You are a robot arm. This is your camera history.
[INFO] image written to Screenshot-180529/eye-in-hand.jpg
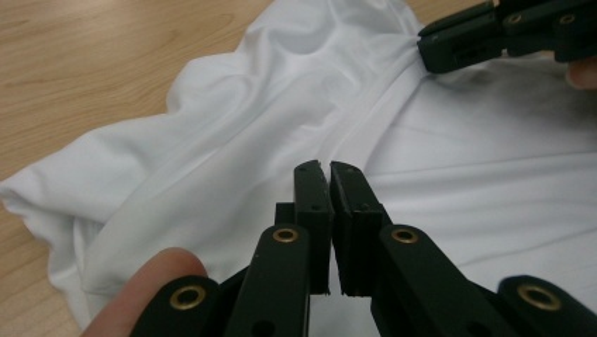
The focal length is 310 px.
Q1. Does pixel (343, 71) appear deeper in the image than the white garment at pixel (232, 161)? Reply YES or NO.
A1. YES.

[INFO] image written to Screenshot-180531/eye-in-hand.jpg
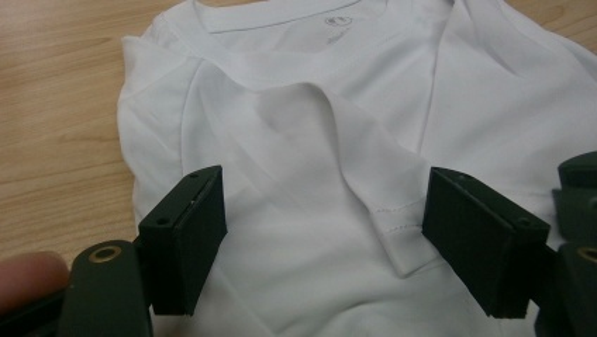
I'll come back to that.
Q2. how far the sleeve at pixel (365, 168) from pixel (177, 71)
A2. 8.5 centimeters.

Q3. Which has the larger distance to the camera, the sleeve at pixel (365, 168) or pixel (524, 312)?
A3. The sleeve at pixel (365, 168).

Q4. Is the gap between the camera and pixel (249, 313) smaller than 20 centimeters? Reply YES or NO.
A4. YES.

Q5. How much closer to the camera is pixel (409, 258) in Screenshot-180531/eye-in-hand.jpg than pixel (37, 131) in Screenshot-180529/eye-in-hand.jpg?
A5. 6.3 centimeters.

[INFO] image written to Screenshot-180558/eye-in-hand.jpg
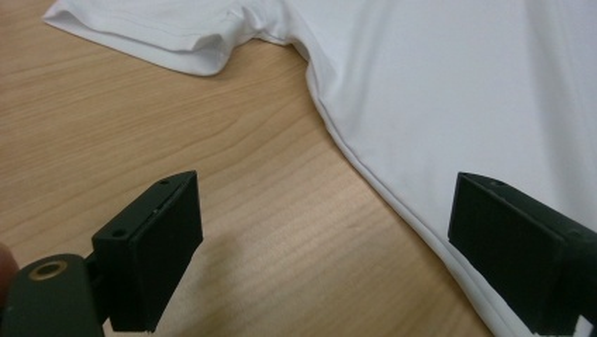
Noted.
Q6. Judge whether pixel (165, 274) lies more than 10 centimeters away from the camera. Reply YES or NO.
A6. NO.

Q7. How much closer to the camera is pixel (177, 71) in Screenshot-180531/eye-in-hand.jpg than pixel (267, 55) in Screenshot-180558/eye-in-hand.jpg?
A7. 4.7 centimeters.

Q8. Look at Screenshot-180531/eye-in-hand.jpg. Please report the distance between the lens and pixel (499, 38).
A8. 14.8 centimeters.

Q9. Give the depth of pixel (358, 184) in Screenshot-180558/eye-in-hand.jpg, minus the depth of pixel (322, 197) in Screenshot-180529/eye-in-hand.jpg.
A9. 4.9 centimeters.

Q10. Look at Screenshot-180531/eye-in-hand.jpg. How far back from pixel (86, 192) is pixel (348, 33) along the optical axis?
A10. 4.1 centimeters.

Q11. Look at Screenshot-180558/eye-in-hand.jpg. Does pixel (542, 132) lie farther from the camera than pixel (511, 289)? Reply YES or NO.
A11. YES.

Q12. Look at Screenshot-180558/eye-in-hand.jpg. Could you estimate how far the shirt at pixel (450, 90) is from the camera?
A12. 16.0 centimeters.

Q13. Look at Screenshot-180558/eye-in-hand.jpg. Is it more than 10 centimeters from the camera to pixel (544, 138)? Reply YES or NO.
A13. YES.

